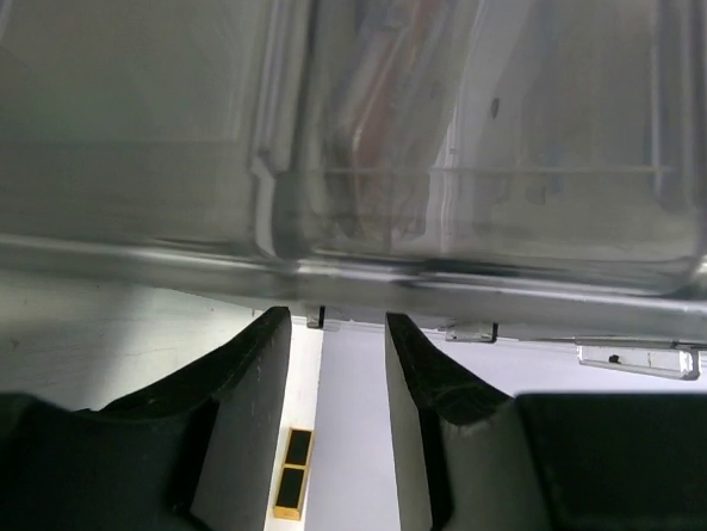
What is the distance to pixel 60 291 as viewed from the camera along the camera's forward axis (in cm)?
10.5

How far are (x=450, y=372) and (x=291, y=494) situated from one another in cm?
36.3

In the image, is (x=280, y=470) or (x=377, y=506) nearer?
(x=280, y=470)

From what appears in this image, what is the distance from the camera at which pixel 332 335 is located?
72.1 centimetres

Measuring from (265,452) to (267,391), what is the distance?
0.048 ft

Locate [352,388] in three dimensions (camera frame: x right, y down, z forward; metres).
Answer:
(-0.002, 0.186, 0.711)

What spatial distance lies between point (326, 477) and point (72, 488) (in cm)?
71.1

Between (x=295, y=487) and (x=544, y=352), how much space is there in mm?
467

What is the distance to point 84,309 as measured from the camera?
0.377 feet

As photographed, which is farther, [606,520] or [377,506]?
[377,506]

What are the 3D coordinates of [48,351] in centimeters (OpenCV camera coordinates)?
(-6.8, 1.9, 10.3)

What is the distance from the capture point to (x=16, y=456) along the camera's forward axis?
3.7 cm

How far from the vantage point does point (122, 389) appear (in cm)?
13.6

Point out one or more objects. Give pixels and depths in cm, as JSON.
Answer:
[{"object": "small yellow-and-black block", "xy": [292, 473], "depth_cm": 41.3}]

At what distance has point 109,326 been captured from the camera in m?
0.126

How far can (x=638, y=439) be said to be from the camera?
3.2 centimetres

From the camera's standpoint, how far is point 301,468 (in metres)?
0.417

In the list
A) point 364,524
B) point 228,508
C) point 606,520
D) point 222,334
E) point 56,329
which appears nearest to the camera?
point 606,520
